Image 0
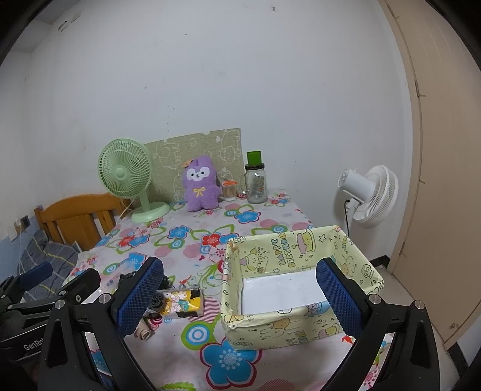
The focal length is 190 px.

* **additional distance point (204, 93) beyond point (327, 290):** 553 millimetres
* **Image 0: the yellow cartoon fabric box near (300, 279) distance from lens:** 301 millimetres
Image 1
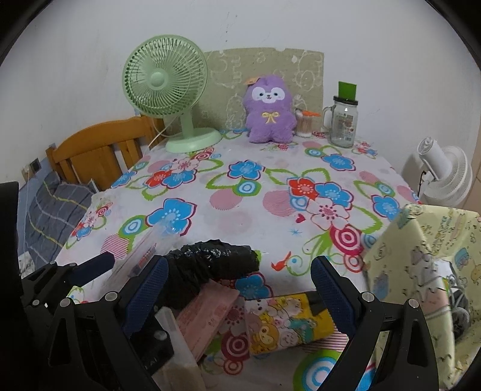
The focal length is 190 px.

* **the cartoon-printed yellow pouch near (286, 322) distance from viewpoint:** 126 millimetres
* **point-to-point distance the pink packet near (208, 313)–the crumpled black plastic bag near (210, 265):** 47 millimetres
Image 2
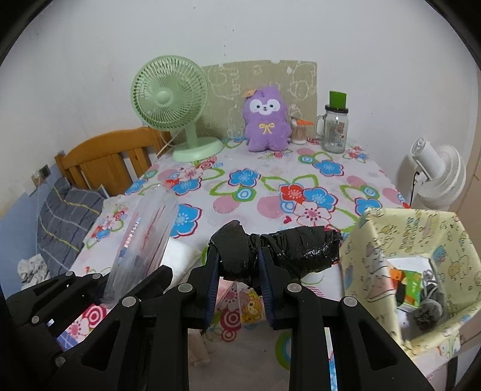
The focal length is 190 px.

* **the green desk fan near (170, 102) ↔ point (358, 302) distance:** 487 millimetres
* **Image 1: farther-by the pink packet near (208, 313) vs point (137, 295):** 79 millimetres
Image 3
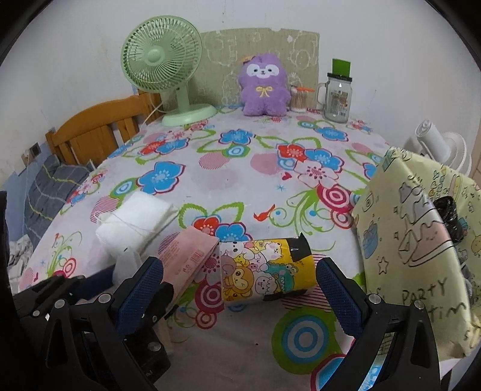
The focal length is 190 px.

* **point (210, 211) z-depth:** 210 millimetres
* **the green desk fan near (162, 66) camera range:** 309 millimetres
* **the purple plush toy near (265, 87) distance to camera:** 411 millimetres
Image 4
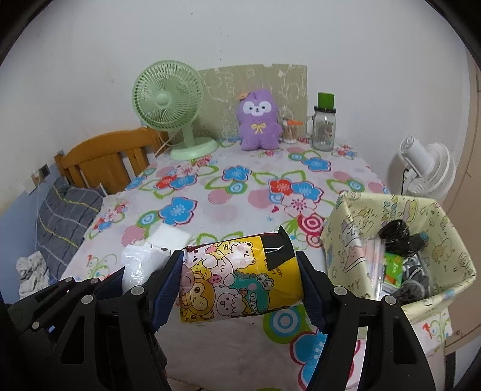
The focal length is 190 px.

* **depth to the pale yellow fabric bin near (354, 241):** 144 millimetres
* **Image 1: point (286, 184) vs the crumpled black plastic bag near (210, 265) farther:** Point (286, 184)
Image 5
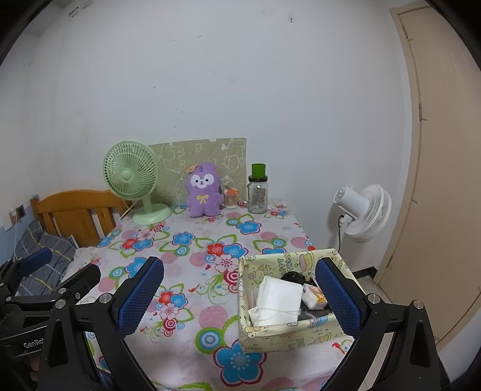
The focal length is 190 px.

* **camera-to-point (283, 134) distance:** 735 millimetres
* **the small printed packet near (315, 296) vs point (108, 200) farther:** Point (108, 200)
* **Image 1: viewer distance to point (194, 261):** 159 millimetres
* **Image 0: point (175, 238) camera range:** 508 millimetres
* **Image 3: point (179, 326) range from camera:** 120 millimetres
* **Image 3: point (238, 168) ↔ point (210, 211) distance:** 91 millimetres
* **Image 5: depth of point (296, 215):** 887 millimetres
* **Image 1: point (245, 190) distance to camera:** 309 millimetres
